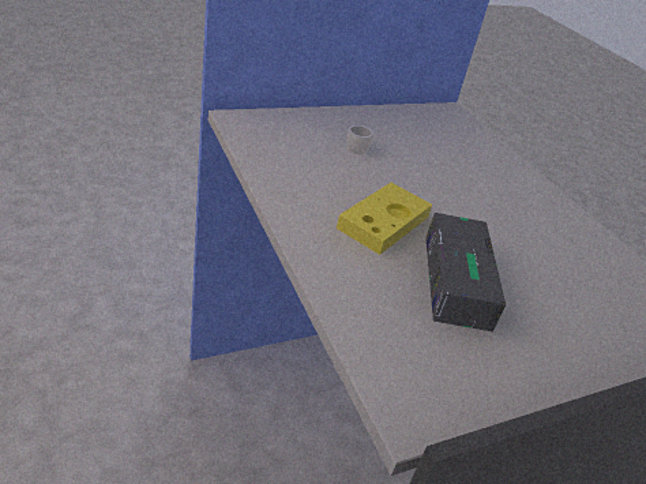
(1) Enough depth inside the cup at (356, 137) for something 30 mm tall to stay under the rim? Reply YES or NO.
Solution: YES
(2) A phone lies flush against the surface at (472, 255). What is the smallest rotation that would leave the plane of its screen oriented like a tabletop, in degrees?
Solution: 0 deg
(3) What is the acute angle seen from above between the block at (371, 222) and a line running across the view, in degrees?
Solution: 52 deg
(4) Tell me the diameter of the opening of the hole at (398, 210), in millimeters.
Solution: 50 mm
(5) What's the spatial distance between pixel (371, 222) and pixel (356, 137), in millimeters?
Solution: 308 mm
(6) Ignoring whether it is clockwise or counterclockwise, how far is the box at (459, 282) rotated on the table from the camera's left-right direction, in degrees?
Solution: 85 deg
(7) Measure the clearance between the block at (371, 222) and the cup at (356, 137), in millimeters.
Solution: 158 mm
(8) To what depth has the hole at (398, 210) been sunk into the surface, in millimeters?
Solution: 12 mm
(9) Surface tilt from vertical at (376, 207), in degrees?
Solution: 90 deg
